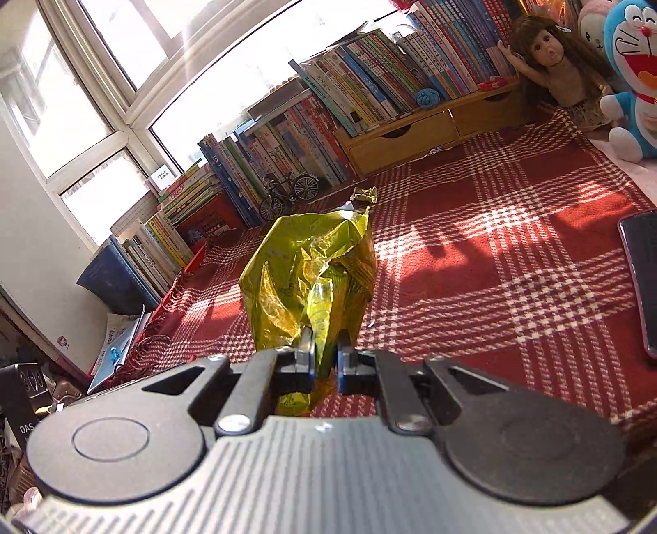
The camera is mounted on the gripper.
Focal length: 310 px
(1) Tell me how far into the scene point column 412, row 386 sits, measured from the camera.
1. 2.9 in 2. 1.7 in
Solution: 1
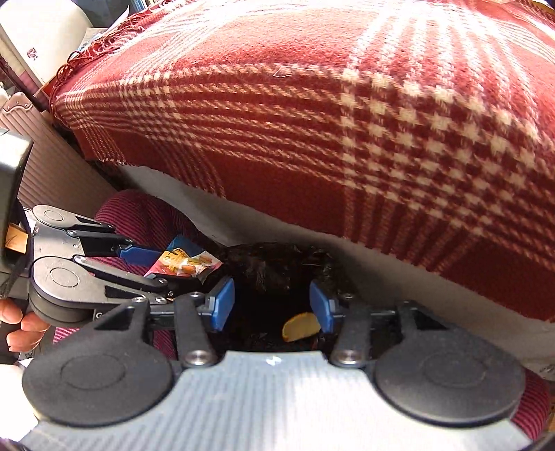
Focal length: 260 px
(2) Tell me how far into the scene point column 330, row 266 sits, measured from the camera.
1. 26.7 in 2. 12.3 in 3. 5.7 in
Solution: 2
